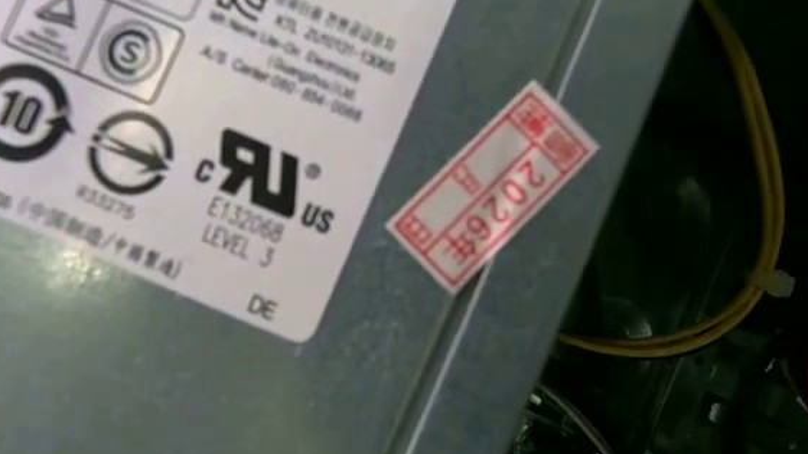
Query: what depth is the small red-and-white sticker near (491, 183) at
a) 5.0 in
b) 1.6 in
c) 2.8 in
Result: b
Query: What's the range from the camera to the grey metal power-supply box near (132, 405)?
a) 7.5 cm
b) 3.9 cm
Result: b
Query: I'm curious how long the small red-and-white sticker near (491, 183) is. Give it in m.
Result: 0.015 m.
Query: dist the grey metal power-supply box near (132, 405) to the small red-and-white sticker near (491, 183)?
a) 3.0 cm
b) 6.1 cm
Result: a
